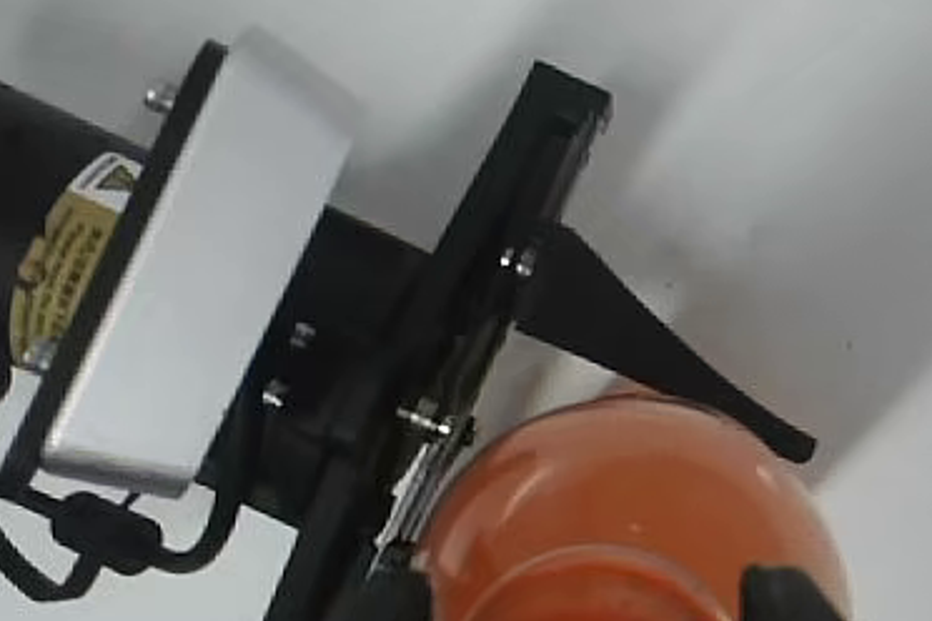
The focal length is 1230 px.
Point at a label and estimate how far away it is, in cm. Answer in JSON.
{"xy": [58, 266], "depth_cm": 24.3}
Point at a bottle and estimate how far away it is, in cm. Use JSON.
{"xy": [587, 554], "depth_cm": 11.4}
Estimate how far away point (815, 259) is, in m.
0.328
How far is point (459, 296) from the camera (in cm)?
25.0
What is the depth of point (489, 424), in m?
0.339
